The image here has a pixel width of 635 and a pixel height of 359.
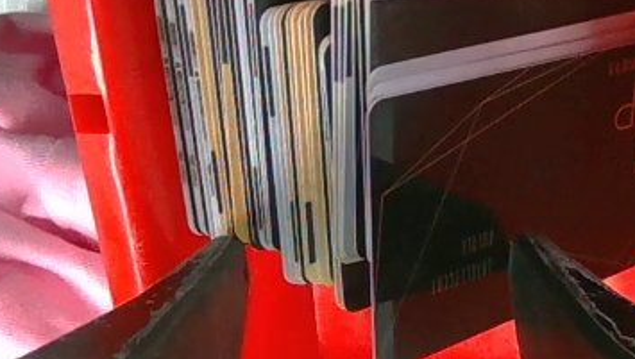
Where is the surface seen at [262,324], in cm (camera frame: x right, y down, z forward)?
(-1.3, 3.6, 19.8)

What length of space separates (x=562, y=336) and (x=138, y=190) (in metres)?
0.080

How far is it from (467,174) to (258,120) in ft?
0.128

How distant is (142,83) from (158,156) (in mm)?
14

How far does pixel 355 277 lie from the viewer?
0.143 metres

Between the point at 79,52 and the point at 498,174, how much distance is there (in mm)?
77

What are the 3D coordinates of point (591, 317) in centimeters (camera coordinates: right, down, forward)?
(3.5, 1.8, 9.7)

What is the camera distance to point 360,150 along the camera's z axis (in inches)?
5.17

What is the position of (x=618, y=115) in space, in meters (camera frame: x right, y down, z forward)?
(0.062, -0.013, 0.154)

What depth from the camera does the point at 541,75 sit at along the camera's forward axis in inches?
5.54

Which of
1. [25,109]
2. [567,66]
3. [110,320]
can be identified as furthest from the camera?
[25,109]

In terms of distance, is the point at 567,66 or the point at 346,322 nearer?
the point at 567,66

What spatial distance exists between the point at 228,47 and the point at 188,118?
0.68 inches

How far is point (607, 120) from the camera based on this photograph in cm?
15.3

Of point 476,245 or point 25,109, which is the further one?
point 25,109

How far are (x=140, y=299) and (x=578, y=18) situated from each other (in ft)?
0.305

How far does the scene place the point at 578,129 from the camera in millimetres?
150

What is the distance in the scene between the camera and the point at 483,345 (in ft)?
0.710

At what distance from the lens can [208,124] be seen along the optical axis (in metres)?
0.144

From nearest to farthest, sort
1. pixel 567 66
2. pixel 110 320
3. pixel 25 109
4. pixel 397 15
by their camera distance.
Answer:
pixel 110 320 < pixel 397 15 < pixel 567 66 < pixel 25 109

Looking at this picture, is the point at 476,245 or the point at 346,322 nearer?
the point at 476,245

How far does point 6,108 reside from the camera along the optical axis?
7.28 inches

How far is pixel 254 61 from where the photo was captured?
0.442 feet
